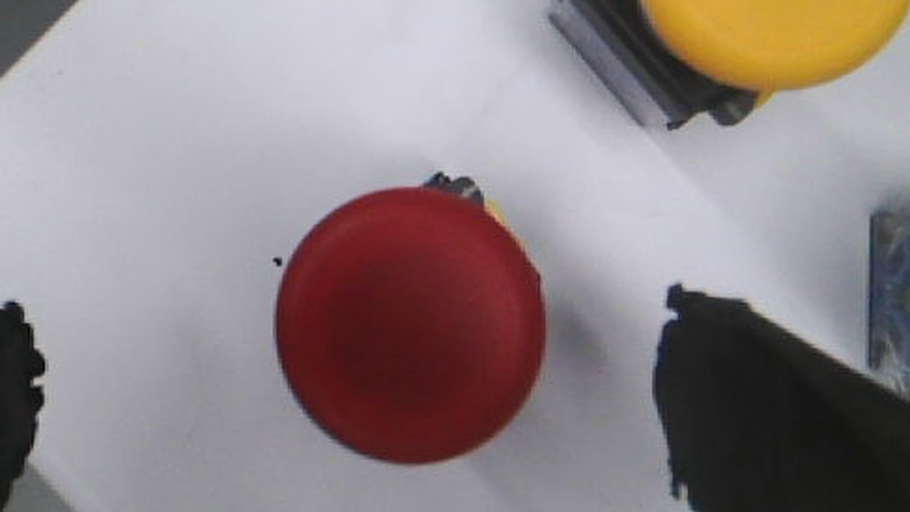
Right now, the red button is 0.8 in from the gripper tips.
